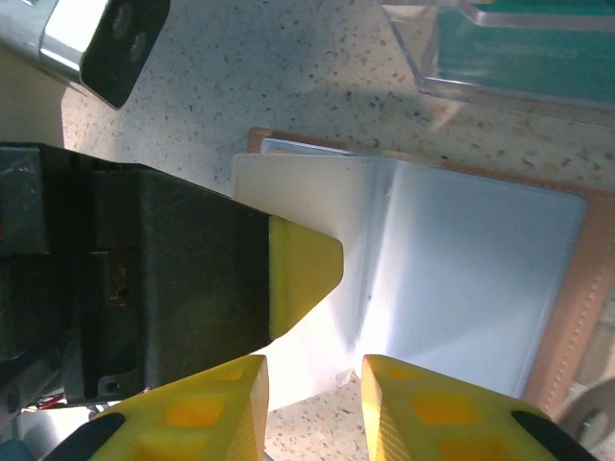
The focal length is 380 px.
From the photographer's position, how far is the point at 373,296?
163mm

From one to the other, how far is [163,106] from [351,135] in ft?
0.489

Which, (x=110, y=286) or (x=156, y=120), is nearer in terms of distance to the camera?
(x=110, y=286)

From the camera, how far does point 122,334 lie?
0.333ft

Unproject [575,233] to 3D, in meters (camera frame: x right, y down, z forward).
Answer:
(0.083, 0.000, 0.116)

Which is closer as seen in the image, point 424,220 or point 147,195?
point 147,195

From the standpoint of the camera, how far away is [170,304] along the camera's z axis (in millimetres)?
97

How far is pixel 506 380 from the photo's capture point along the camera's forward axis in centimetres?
13.1

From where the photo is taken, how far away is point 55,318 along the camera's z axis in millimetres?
92

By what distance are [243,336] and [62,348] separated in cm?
4.8

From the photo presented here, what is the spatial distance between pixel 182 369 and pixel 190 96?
7.18 inches

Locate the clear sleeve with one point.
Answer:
(415,53)

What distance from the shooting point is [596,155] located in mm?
113

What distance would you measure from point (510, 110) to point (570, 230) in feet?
0.142

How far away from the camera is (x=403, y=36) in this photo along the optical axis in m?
0.144

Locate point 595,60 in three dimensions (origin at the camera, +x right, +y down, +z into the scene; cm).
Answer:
(7.5, -4.6, 9.7)

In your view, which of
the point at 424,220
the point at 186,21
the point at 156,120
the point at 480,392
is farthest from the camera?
the point at 156,120

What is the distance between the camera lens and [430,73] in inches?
5.49
